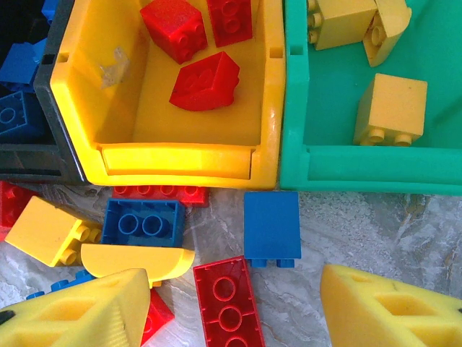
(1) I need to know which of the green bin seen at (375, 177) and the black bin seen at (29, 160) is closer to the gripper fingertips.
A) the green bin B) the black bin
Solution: A
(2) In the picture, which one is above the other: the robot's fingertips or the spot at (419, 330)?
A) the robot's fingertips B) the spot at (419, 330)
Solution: A
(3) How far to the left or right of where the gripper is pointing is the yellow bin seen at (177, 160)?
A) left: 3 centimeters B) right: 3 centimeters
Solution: A
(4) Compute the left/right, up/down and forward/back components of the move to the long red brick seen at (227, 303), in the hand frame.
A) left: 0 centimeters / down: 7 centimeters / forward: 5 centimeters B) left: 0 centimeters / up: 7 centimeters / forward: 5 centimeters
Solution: A
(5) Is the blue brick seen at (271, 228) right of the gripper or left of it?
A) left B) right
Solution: B
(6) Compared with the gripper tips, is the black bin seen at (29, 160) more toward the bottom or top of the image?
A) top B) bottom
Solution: A
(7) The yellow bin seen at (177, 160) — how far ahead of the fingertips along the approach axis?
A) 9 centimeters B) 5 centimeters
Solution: A
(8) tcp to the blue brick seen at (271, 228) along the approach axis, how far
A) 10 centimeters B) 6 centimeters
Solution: B
